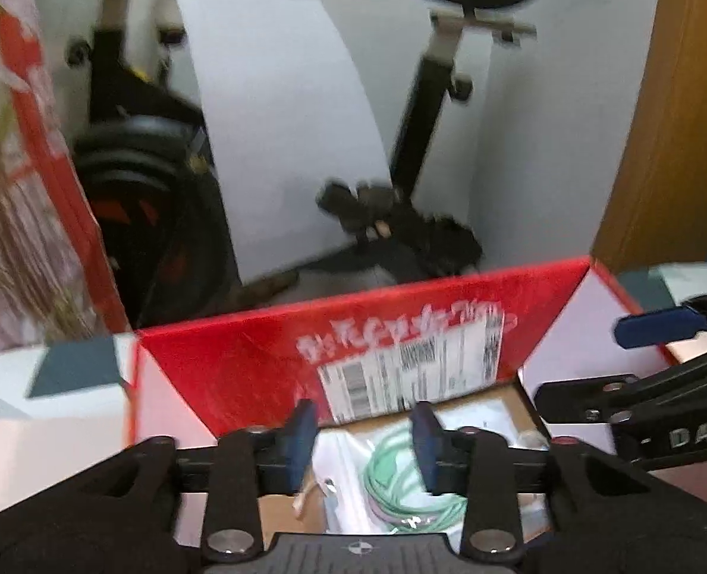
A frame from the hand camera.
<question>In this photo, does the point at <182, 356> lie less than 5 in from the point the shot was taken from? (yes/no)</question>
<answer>No</answer>
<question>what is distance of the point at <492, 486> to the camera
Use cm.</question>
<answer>7.5</answer>
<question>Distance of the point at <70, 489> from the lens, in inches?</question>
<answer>2.5</answer>
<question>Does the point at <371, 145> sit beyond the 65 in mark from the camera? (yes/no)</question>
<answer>No</answer>
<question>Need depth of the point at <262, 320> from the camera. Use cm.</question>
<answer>24.1</answer>
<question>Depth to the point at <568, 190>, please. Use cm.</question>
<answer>78.7</answer>
